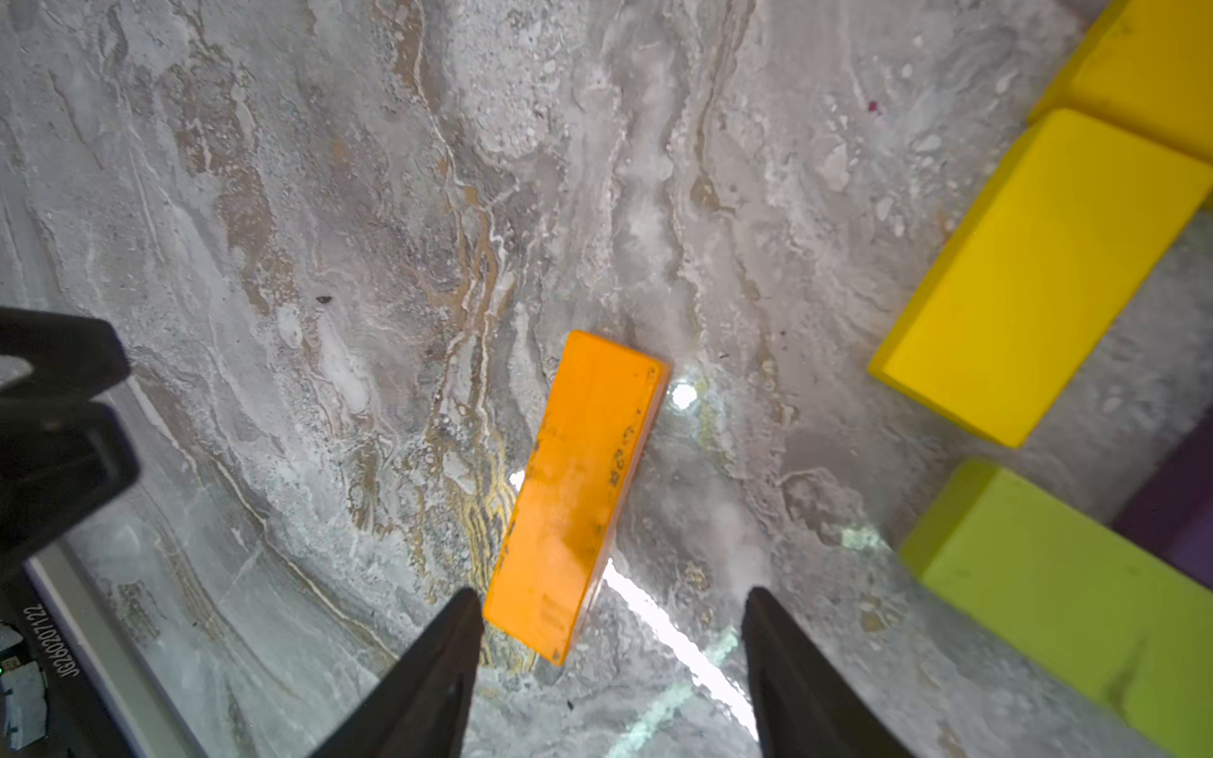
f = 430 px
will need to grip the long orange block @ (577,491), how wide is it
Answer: about 3.0 cm
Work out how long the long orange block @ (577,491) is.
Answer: about 8.7 cm
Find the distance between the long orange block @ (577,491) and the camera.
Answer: about 12.0 cm
